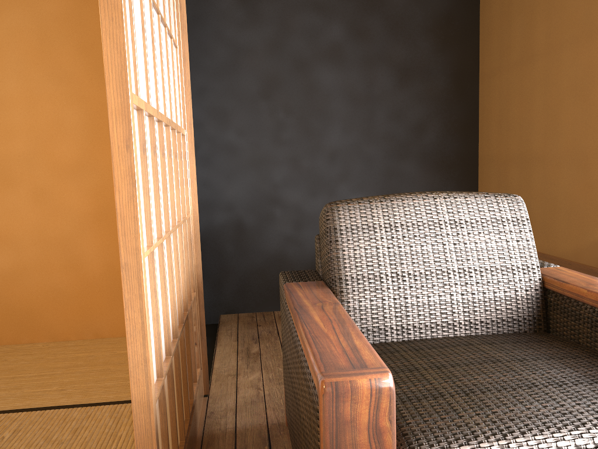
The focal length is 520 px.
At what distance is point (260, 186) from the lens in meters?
3.04

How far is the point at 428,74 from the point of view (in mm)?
3072

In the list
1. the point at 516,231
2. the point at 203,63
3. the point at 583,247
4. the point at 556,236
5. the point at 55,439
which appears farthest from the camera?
the point at 203,63

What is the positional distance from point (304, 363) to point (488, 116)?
8.04ft

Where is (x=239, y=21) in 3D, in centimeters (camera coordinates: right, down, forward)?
(-34, -120, 292)

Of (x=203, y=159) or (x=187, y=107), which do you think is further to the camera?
(x=203, y=159)

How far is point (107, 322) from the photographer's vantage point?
2.74 metres

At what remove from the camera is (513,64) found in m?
2.72

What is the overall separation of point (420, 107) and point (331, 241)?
1.91 meters

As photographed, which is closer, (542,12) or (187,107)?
(187,107)

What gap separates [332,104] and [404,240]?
175cm

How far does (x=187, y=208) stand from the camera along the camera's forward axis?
74.1 inches

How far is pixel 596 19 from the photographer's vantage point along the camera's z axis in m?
2.08

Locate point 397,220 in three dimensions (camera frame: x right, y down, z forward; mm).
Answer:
(283, -41, 1487)

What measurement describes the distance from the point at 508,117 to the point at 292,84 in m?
1.21

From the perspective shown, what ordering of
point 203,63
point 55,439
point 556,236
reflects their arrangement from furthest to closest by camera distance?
point 203,63
point 556,236
point 55,439

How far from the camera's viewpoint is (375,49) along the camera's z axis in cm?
302

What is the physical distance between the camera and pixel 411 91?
3.07m

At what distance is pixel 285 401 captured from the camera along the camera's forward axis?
5.50 ft

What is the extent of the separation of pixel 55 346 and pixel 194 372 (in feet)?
3.93

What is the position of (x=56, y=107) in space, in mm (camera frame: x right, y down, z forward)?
(-1210, -632, 2581)

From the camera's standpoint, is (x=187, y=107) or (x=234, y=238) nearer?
(x=187, y=107)

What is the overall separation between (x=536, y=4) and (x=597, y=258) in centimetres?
125
